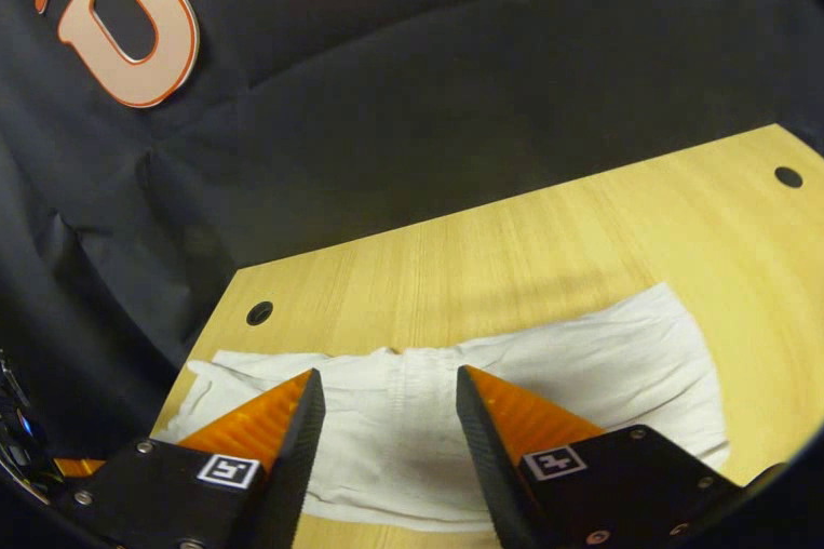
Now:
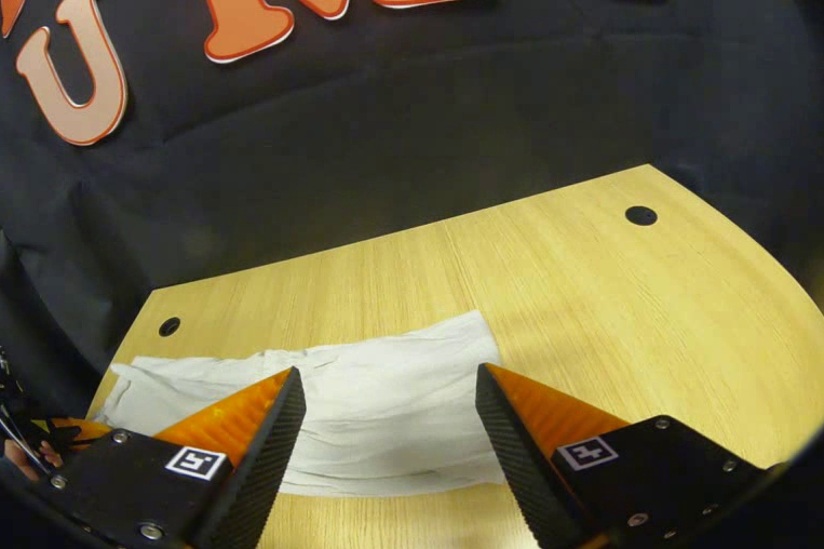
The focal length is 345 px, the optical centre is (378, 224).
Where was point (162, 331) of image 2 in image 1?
[251, 318]
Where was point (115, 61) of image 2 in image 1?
[181, 0]
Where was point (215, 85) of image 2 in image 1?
[317, 12]
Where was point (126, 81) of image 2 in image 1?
[197, 21]
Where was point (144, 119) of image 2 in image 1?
[222, 63]
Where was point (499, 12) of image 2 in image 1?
out of view
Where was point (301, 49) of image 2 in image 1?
out of view
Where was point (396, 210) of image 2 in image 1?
[542, 165]
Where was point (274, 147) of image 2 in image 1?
[399, 86]
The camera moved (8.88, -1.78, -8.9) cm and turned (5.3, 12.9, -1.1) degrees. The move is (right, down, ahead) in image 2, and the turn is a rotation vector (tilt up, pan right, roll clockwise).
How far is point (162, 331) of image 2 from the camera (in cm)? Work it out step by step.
Same point in image 1: (251, 318)
Lens distortion: too large to triangulate
Depth ≈ 53.5 cm
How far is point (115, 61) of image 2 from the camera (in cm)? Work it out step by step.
Same point in image 1: (181, 0)
Lens distortion: too large to triangulate
Depth ≈ 33.1 cm
